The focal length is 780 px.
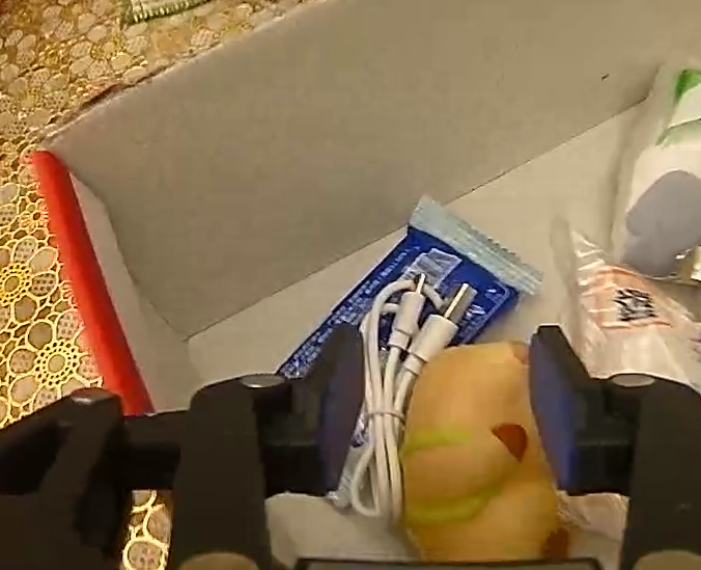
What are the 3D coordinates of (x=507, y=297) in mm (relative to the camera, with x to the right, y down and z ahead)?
(51, 5, 253)

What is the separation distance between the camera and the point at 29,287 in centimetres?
29.7

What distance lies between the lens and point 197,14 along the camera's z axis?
0.364 m

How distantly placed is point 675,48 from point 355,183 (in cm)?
13.9

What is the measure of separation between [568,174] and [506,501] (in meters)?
0.143

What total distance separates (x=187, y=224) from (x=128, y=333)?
0.221 feet

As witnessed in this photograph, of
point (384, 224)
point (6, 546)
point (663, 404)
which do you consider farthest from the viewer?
point (384, 224)

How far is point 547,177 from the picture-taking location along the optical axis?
0.281 metres

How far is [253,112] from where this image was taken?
20.6 cm

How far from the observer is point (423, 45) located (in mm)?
215

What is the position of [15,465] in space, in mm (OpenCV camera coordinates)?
(-41, 23, 87)

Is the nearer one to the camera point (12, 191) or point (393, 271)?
point (393, 271)

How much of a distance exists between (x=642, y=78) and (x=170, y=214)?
185mm

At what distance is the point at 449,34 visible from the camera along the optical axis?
0.709 ft

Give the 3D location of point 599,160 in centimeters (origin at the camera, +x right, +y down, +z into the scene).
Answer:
(9.4, -4.6, 28.1)

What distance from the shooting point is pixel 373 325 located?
0.242 metres

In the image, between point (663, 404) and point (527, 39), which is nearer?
point (663, 404)

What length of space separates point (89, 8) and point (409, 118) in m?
0.235

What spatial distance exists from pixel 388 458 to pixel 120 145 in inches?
4.49

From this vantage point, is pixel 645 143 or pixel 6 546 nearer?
pixel 6 546

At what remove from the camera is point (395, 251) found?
0.859 feet

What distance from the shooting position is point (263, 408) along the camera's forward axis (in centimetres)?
9.8

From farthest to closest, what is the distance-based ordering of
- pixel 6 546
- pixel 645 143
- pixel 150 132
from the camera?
pixel 645 143
pixel 150 132
pixel 6 546
